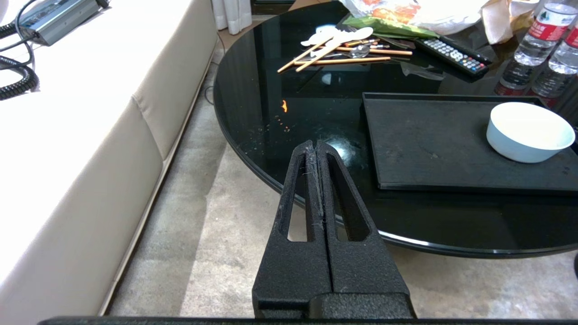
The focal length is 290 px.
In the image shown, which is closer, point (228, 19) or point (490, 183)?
point (490, 183)

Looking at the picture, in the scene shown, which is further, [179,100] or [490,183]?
[179,100]

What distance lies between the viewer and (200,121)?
1.295 m

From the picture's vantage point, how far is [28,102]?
28.00 inches

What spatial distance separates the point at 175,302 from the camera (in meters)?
0.796

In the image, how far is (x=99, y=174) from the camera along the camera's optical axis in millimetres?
620

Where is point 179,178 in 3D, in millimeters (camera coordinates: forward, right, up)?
(1088, -397, -35)

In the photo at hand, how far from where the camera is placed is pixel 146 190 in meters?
0.837

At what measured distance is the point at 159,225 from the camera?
0.962 m

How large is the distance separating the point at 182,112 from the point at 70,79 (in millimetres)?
350

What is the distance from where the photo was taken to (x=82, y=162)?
22.94 inches

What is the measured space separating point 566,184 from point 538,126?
0.383 feet

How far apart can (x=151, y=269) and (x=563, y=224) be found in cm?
93.6

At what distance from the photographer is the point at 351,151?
0.531m

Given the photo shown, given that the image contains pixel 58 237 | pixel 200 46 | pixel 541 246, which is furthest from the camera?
pixel 200 46

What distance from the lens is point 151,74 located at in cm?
82.7

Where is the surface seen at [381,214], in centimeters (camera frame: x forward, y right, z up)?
(43.8, 14.0, -6.7)

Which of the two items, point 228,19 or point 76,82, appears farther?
point 228,19

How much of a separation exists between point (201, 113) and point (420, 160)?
1.053 metres

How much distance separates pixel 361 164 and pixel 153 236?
73.1 centimetres

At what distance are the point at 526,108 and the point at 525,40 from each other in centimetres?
29.2

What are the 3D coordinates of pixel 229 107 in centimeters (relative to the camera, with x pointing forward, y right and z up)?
(63.3, -12.4, 13.1)

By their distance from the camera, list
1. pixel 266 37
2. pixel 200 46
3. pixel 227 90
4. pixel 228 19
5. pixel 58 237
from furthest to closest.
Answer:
1. pixel 228 19
2. pixel 200 46
3. pixel 266 37
4. pixel 227 90
5. pixel 58 237
